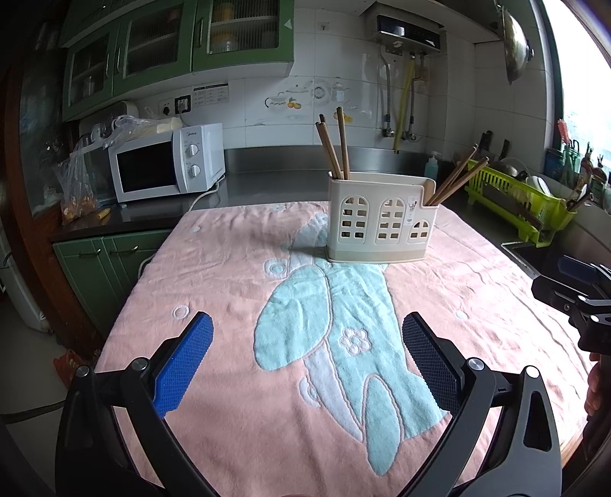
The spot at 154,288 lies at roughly 325 millimeters from the camera.
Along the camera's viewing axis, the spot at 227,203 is 686 millimeters out.
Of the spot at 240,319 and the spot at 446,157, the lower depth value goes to the spot at 240,319.
